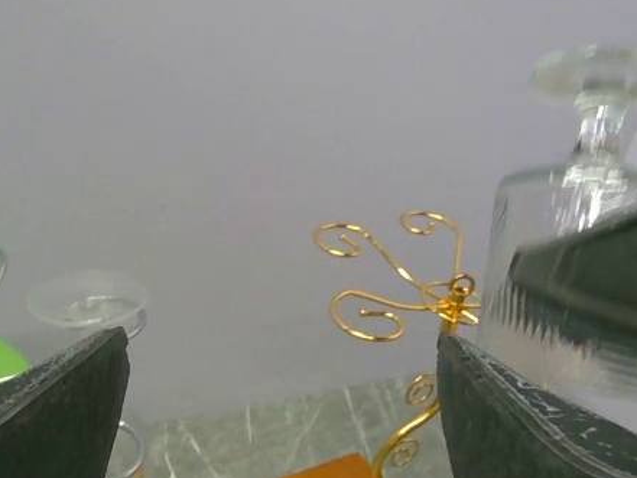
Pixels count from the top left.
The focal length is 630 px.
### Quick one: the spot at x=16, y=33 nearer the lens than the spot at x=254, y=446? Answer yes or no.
Yes

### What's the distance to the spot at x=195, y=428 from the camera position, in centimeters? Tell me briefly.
Looks like 75.4 cm.

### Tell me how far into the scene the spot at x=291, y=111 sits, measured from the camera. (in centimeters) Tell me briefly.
It's roughly 65.5 cm from the lens.

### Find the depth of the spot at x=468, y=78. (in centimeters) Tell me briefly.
73.8 cm.

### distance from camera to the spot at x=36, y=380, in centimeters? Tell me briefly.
Looks like 10.5 cm.

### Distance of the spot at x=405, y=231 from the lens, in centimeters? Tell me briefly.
Roughly 80.3 cm.

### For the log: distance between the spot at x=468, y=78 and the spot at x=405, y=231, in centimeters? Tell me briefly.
I get 19.9 cm.

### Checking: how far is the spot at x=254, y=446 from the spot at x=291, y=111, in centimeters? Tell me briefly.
39.7 cm or so.

